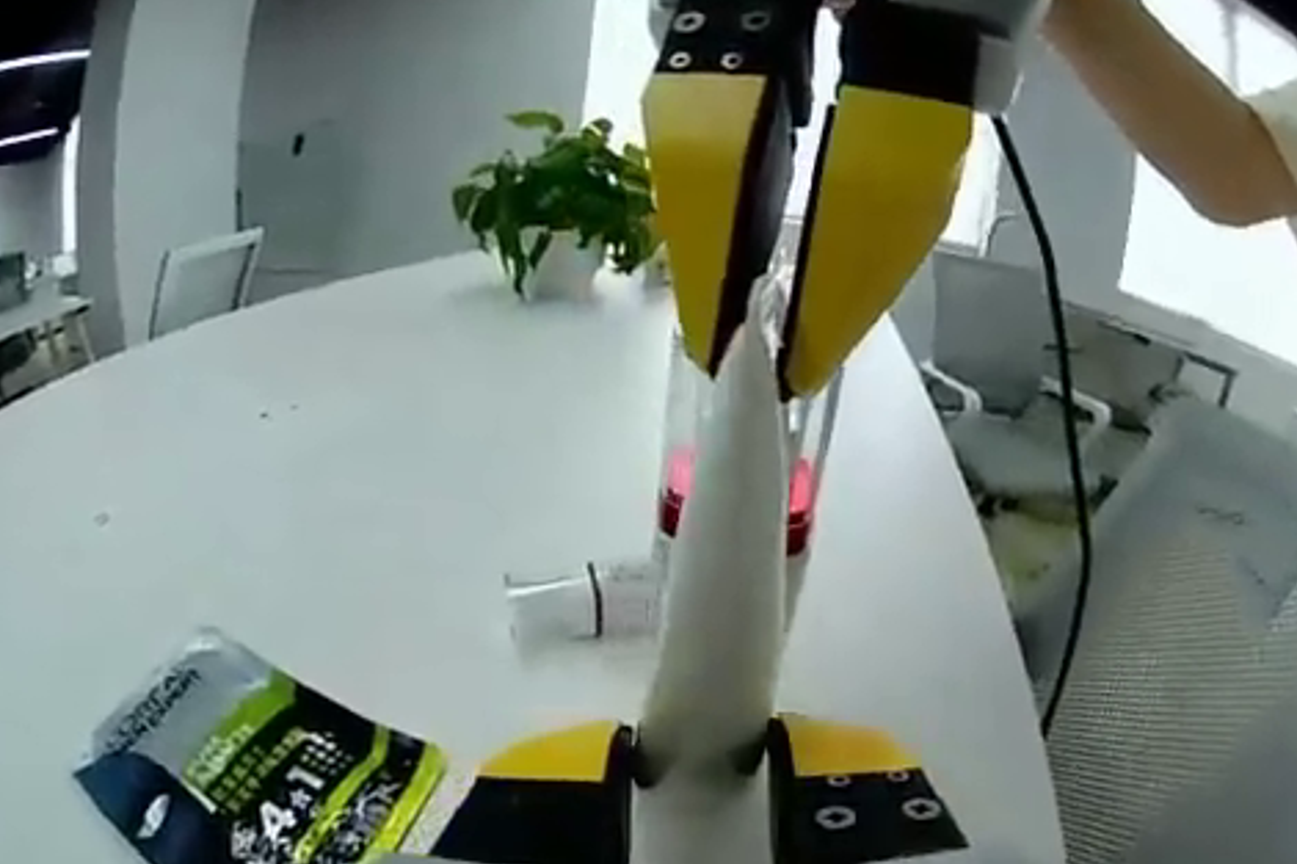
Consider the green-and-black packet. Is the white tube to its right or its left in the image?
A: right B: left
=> A: right
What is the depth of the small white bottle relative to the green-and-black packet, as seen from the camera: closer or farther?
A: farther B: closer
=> A: farther
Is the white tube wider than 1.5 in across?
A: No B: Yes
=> A: No
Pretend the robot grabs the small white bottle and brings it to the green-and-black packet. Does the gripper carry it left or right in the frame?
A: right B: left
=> B: left
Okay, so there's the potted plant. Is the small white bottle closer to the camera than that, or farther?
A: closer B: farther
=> A: closer
